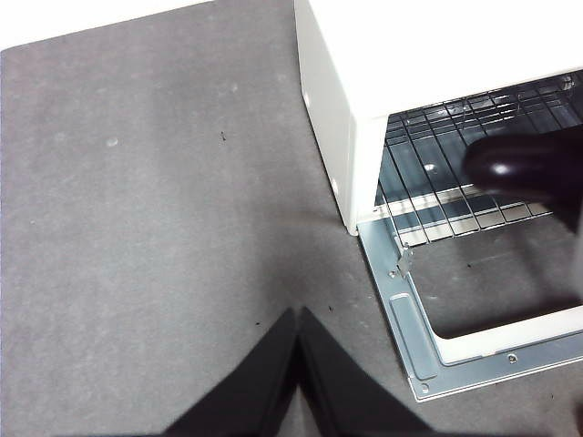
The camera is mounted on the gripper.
Q: Give an estimate of the distance between the oven seen at (419, 55) and the surface at (57, 31). A rough figure will do. Tell me briefly.
A: Around 0.62 meters, point to point.
Q: If I'm looking through this camera, how far away is the surface at (535, 192)? A rough figure will do. Tell me briefly.
A: 0.16 meters.
Q: What's the z-distance of the oven seen at (419, 55) from the camera? A rough figure will do. Tell me briefly.
A: Looks like 0.28 meters.
Q: The surface at (467, 162) or the surface at (76, 86), farther from camera? Tell me briefly.
A: The more distant is the surface at (76, 86).
Q: How far away from the viewer does the surface at (57, 31) sit? A rough figure will do. Tell me briefly.
A: Maybe 0.65 meters.
Q: Estimate depth: the surface at (392, 71). A rough figure will do. Tell me briefly.
A: Roughly 0.27 meters.
